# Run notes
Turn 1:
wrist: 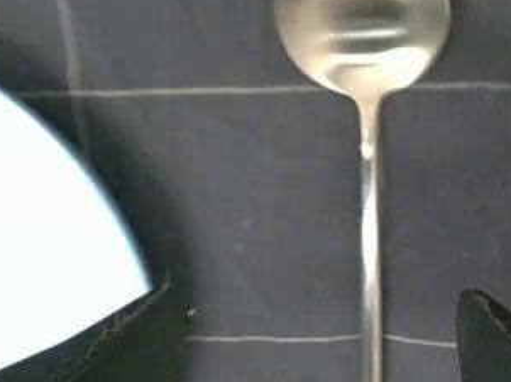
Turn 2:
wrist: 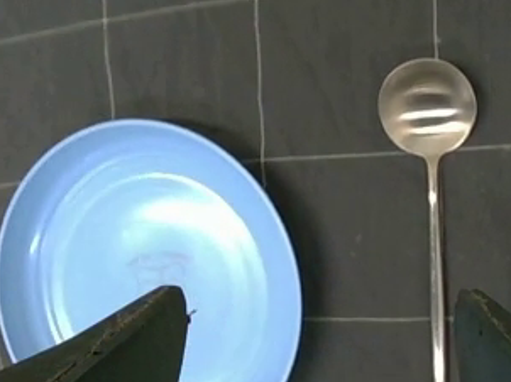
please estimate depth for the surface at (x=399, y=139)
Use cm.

It's about 33.7 cm away.

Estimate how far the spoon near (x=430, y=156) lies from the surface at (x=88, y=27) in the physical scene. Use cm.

Somewhere around 22.1 cm.

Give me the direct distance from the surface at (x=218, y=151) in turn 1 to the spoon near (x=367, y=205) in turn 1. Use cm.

About 5.2 cm.

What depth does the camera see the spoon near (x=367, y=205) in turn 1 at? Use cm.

Approximately 21.4 cm.

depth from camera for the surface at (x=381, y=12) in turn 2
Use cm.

It's 34.6 cm away.

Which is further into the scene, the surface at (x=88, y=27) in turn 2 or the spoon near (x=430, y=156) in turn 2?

The more distant is the surface at (x=88, y=27) in turn 2.

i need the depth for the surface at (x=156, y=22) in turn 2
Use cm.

It's about 40.0 cm away.

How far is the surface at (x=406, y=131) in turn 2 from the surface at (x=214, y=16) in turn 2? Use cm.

That's roughly 13.2 cm.

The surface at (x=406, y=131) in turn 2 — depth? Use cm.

33.2 cm or so.

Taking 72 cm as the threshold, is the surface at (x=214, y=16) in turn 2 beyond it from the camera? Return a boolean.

false

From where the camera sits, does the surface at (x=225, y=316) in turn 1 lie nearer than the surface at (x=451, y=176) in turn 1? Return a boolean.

false

